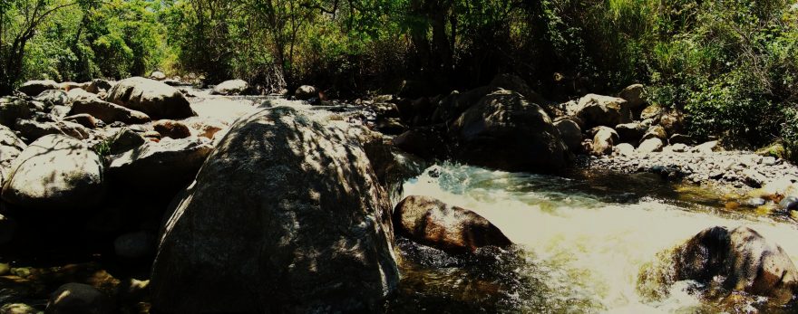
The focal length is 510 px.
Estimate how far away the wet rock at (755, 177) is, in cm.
755.5
